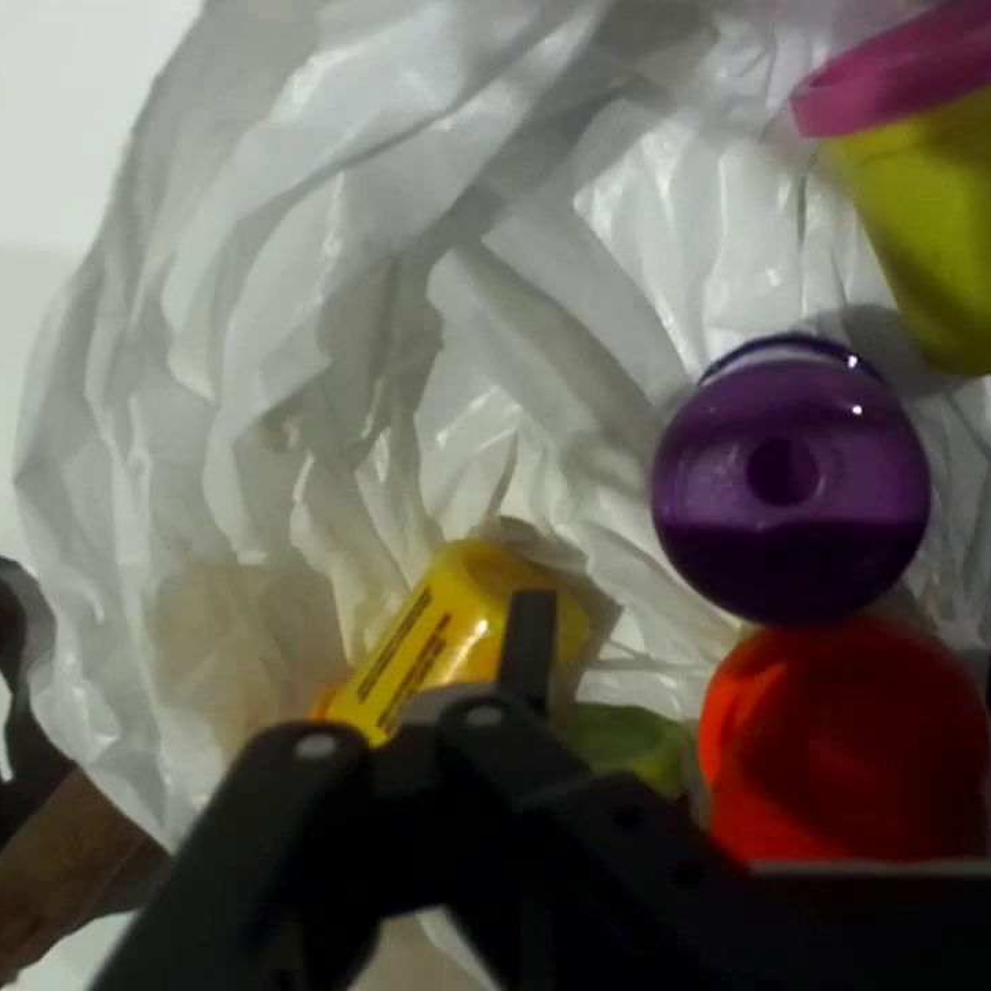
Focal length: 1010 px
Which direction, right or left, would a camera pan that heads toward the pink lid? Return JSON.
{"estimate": "right"}
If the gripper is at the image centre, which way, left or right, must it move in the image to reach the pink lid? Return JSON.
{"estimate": "right"}
